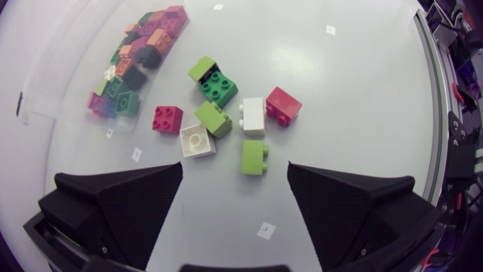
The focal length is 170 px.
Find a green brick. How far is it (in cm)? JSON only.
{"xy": [219, 89], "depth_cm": 19.0}
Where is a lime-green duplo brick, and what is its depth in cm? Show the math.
Location: (255, 149)
Opposite edges: (254, 173), (255, 140)
Apparent size = sqrt((255 - 254)^2 + (173 - 140)^2) = 33 px
True size ≈ 3.0 cm
Distance from the camera = focal length * true size / apparent size = 170 * 3.0 / 33 = 15.5 cm
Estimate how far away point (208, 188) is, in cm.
18.4
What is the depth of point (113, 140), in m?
0.234
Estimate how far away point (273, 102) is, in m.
0.160
